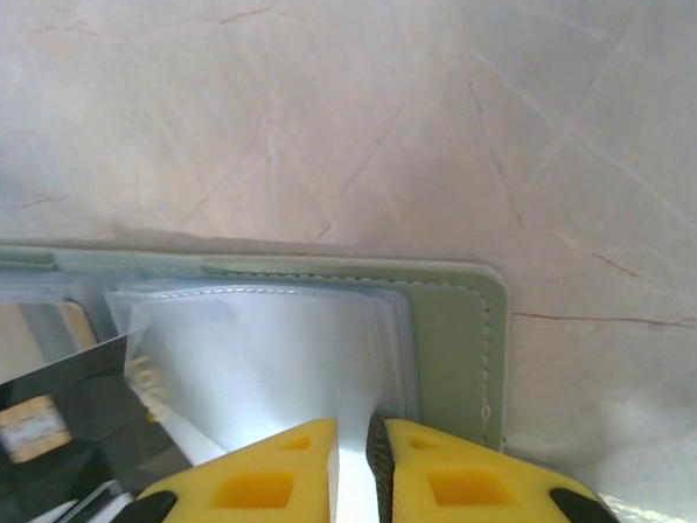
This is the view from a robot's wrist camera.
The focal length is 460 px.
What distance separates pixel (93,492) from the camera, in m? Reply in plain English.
Relative to the camera, pixel (93,492) sits at a depth of 0.090 m.
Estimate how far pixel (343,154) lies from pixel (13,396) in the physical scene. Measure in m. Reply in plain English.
In the real scene, pixel (13,396) and pixel (343,154) are separated by 0.074 m, point to point.
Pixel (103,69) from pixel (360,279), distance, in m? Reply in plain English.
Straight-line distance, pixel (103,69) to pixel (360,279): 0.061 m.
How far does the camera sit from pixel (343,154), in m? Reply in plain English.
The z-distance from the camera to pixel (343,154) is 0.076 m.
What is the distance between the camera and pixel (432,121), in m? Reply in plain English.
Measured from the camera, pixel (432,121) is 0.069 m away.
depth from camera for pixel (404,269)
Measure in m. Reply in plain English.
Measured from the camera, pixel (404,269) is 0.080 m away.
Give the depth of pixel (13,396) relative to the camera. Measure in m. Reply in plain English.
Pixel (13,396) appears at a camera distance of 0.083 m.
